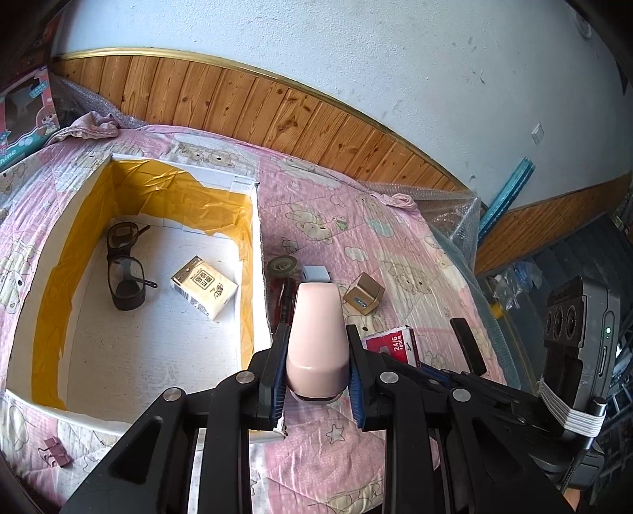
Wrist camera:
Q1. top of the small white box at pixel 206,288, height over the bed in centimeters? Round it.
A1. ~3 centimetres

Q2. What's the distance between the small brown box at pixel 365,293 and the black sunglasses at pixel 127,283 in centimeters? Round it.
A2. ~36 centimetres

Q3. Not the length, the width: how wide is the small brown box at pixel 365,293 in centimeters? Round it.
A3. ~6 centimetres

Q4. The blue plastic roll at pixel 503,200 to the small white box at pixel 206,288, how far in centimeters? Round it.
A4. ~124 centimetres

